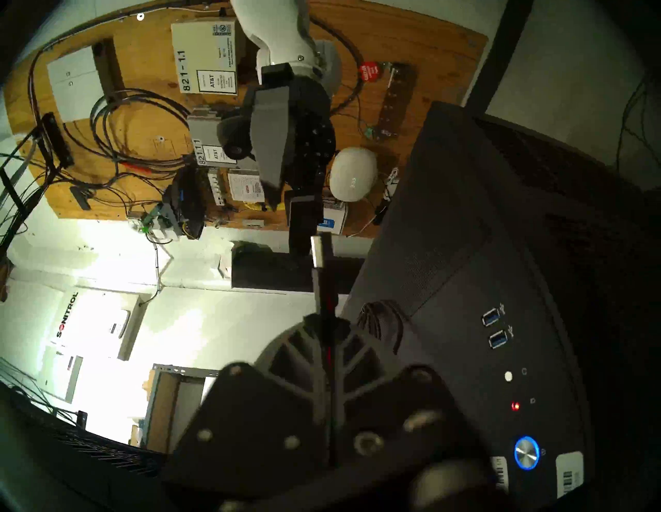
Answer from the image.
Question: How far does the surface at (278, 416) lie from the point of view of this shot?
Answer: 6.2cm

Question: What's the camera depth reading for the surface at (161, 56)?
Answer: 78.8cm

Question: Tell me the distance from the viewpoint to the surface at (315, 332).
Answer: 10.2cm

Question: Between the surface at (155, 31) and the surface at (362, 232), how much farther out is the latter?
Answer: 97.1cm

